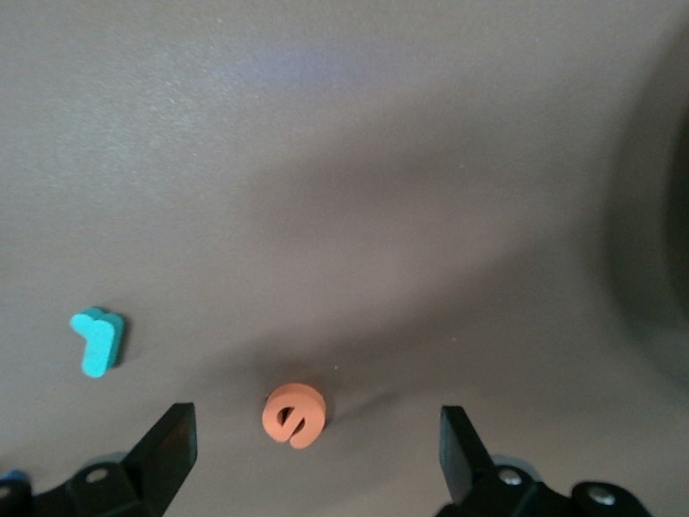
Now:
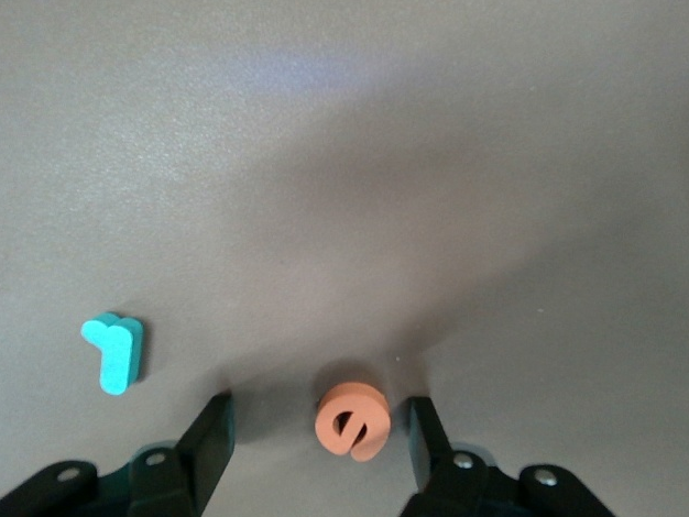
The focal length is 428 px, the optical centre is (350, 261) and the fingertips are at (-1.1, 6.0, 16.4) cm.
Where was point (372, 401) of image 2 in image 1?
[312, 400]
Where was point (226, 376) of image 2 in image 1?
[192, 369]
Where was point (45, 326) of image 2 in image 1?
[37, 313]
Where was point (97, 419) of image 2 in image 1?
[75, 396]
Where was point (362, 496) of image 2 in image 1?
[295, 477]
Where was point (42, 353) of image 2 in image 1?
[32, 336]
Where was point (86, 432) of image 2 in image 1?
[64, 407]
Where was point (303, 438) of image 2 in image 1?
[251, 425]
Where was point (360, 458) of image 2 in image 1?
[297, 445]
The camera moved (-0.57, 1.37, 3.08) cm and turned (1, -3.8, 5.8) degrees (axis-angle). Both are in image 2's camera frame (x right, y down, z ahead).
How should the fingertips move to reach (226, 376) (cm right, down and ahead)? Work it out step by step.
Match in image 1: (192, 369)
Lens distortion: small, but there's too little parallax to triangulate reliably
Depth ≈ 14.8 cm
Right of the camera = (x - centre x) * depth / focal length = (226 - 350) * 14.8 / 428 = -4.3 cm
Down from the camera = (y - centre y) * depth / focal length = (376 - 261) * 14.8 / 428 = 4.0 cm
From the fingertips = (right, down, depth) - fingertips = (-4.3, 4.0, 14.8) - (-1.1, 6.0, 16.4) = (-3.2, -2.0, -1.6) cm
Would the fingertips close on that exact spot? no
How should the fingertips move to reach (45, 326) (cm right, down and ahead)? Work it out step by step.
Match in image 1: (37, 313)
Lens distortion: small
Corrected for the turn = (37, 313) rotated by (-1, 3.8, -5.8) degrees = (85, 347)
Shift in x = 85 - 45 = 40 px
Pixels from centre = 85 - 350 = -265 px
Depth = (focal length * move right - pixels from centre * move ahead) / shift = (428 * (-0.57) - (-265) * 3.08) / 40 = (-243.96 - (-816.2)) / 40 = 572.24 / 40 = 14.3 cm
Right of the camera = (x - centre x) * depth / focal length = (45 - 350) * 14.3 / 428 = -10.2 cm
Down from the camera = (y - centre y) * depth / focal length = (326 - 261) * 14.3 / 428 = 2.2 cm
From the fingertips = (right, down, depth) - fingertips = (-10.2, 2.2, 14.3) - (-1.1, 6.0, 16.4) = (-9.1, -3.8, -2.1) cm
Would the fingertips close on that exact spot? no
